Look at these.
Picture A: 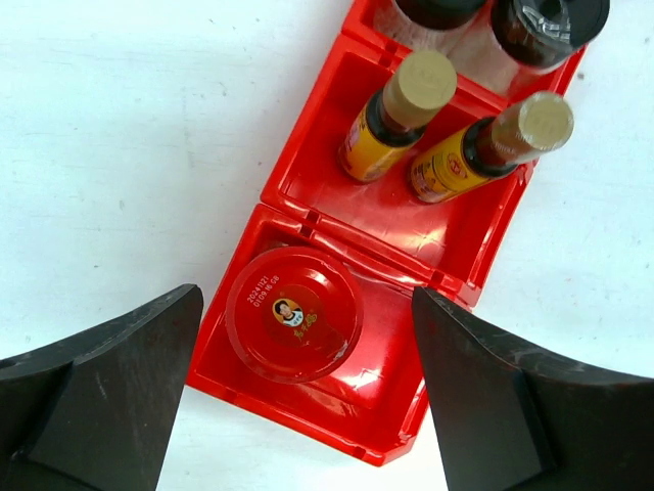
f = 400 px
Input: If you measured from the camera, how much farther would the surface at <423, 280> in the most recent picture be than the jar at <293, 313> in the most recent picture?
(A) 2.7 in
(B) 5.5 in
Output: A
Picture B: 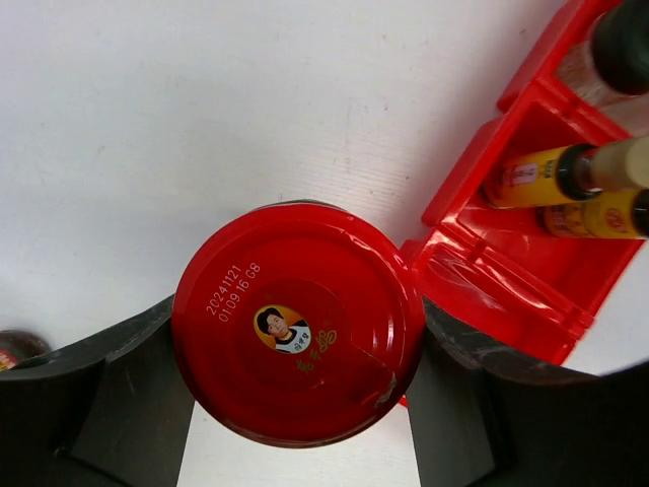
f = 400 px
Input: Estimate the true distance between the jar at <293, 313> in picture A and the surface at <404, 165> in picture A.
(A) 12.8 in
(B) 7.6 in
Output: B
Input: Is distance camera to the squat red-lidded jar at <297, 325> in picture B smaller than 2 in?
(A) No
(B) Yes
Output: A
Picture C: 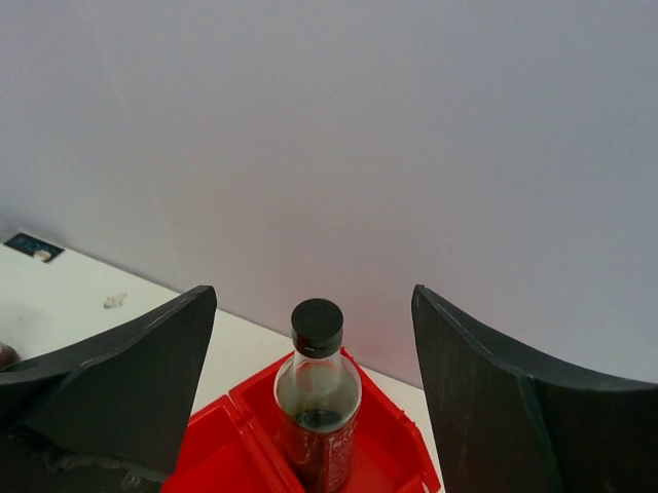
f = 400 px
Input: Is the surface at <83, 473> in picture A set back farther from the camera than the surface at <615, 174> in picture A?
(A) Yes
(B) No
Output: B
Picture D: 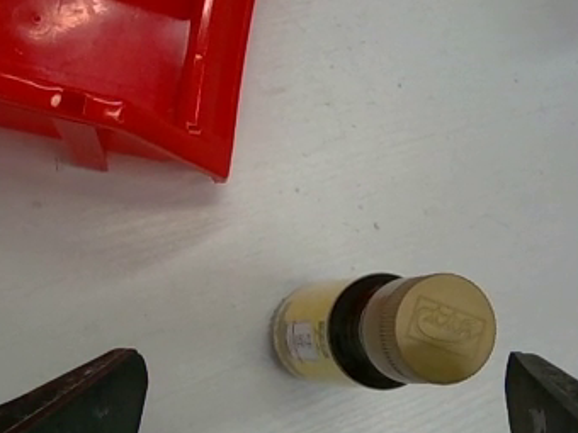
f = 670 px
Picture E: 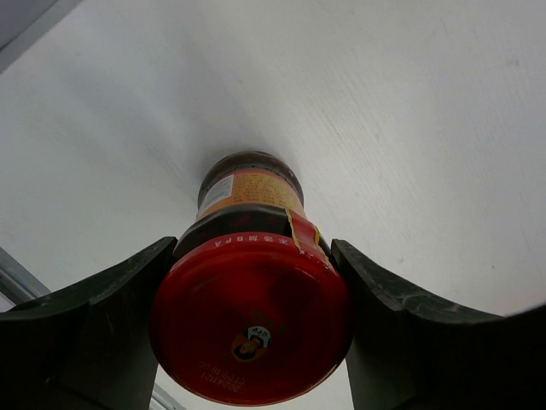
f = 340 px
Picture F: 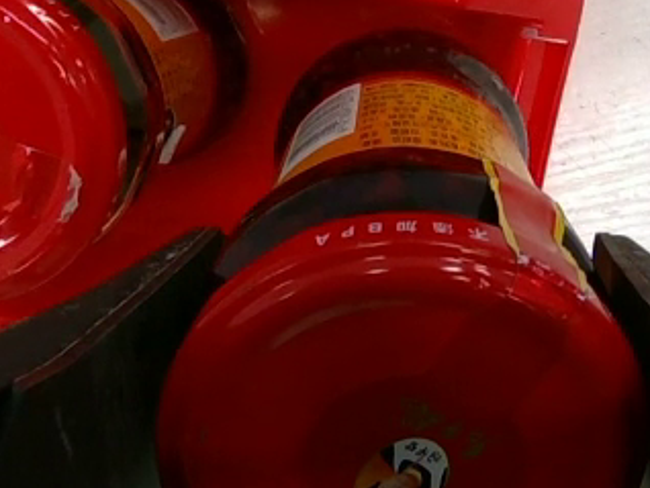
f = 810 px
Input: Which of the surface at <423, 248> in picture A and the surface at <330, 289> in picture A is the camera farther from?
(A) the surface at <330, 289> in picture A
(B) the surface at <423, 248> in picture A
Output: B
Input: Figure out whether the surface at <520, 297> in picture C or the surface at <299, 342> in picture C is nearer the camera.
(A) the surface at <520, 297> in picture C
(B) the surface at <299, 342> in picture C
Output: B
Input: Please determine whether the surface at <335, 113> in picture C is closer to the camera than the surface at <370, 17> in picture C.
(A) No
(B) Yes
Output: A
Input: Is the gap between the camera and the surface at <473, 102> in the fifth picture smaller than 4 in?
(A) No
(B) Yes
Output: A
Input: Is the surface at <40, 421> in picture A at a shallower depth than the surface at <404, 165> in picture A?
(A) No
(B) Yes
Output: B
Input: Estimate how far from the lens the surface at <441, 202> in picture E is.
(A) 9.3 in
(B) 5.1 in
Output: A
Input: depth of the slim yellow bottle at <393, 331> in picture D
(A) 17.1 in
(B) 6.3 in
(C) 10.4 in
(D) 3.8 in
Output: B
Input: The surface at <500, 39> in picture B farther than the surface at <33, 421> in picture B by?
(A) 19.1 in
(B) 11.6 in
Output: B
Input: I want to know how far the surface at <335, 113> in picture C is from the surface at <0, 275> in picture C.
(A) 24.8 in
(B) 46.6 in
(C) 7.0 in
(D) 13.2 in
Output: A
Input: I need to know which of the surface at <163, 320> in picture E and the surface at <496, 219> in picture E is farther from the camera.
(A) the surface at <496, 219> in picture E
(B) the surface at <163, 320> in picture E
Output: A
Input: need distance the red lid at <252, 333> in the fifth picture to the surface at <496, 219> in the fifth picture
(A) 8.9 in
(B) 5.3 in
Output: A
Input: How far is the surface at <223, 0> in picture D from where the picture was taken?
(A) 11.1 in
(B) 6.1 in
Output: A
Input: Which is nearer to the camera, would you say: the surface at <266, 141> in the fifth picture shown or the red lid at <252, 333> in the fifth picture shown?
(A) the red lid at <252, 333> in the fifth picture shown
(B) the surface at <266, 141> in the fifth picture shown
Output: A
